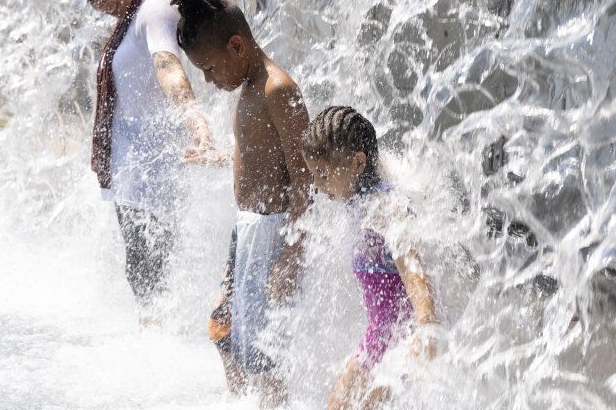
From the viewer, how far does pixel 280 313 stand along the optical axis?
19.2ft

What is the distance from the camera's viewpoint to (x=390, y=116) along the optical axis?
9.43 meters

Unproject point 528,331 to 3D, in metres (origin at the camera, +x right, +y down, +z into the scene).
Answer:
(0.74, 0.43, 7.10)

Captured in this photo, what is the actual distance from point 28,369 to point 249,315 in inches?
61.2

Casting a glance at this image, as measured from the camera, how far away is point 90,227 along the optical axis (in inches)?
421

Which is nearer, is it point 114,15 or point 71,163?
point 114,15

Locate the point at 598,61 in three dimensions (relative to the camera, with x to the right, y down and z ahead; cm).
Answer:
(87, -43, 628)

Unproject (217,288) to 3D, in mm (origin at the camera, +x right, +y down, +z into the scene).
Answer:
(-349, 322, 8106)

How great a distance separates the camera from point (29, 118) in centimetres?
1302

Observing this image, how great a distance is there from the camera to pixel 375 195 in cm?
517

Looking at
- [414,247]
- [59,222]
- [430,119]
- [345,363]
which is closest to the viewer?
[414,247]

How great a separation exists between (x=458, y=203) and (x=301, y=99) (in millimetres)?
1227

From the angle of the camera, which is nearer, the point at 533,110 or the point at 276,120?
the point at 276,120

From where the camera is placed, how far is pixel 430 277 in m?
5.22

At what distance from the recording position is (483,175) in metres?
8.10

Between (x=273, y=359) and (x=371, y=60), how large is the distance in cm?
311

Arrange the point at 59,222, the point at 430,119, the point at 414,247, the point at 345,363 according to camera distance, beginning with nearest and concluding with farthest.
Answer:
the point at 414,247, the point at 345,363, the point at 430,119, the point at 59,222

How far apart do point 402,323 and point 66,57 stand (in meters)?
7.71

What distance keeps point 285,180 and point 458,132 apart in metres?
1.52

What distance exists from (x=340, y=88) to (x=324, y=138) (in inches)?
143

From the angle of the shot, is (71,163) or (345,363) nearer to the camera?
(345,363)

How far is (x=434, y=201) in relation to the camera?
610 centimetres

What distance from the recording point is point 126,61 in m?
6.94
